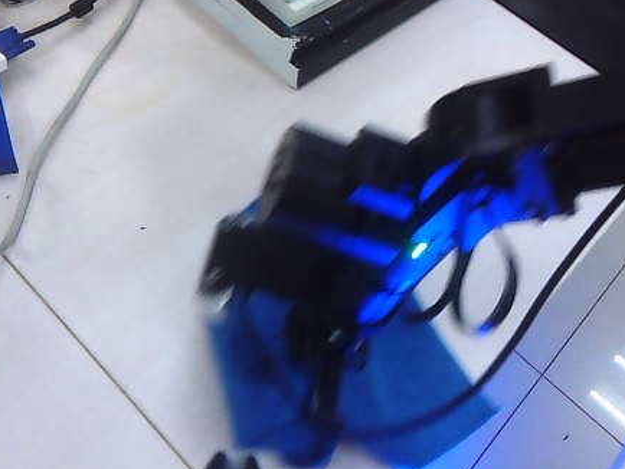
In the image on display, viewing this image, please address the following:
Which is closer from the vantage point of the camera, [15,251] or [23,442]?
[23,442]

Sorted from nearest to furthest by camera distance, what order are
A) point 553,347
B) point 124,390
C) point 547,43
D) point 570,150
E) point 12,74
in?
1. point 570,150
2. point 124,390
3. point 12,74
4. point 547,43
5. point 553,347

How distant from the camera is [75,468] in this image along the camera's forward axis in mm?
461

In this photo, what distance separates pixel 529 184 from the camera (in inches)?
11.88

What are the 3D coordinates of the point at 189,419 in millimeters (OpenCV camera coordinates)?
(-91, 137, 491)

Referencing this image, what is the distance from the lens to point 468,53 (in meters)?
0.758

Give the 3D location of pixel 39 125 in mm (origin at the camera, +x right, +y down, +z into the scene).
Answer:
(-254, -101, 601)

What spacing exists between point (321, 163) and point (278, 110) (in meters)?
0.344

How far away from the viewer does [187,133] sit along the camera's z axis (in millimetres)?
626

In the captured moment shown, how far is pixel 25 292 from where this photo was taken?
1.699 ft

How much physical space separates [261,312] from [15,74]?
351 millimetres

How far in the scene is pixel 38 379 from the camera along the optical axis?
0.486 meters

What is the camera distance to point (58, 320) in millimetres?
512

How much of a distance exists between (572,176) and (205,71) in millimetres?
460

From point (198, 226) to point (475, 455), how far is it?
3.142 ft

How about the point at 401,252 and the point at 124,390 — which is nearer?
the point at 401,252

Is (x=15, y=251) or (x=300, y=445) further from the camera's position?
(x=15, y=251)

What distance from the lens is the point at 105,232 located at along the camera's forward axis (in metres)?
0.557

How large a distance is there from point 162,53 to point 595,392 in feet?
3.921

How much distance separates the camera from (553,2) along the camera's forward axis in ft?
2.738

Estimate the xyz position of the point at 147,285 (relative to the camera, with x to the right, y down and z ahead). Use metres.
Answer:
(-0.136, 0.042, 0.539)

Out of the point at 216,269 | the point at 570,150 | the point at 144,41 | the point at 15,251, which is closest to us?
the point at 570,150

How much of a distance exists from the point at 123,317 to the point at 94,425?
0.085 metres
